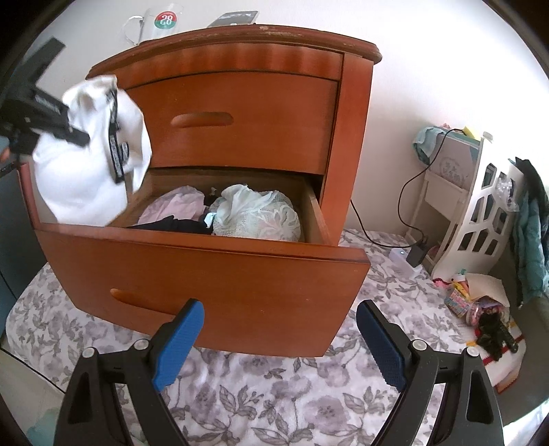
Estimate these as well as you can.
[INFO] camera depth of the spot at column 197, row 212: 30.3 cm
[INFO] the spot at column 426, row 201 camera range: 64.9 cm
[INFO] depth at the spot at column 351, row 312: 42.8 cm
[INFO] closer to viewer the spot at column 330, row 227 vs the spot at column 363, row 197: the spot at column 330, row 227
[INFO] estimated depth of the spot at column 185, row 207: 31.0 cm
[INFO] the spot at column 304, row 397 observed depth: 27.1 cm
